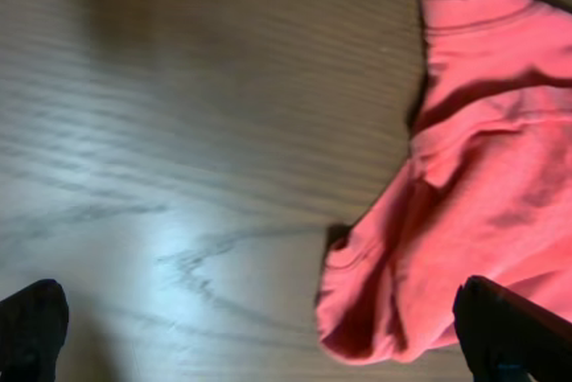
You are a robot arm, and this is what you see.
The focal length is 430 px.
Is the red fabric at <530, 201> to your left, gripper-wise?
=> No.
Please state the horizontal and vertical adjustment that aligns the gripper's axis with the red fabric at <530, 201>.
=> 133 mm to the right / 44 mm down.
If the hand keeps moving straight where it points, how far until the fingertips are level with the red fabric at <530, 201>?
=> Approx. 107 mm.
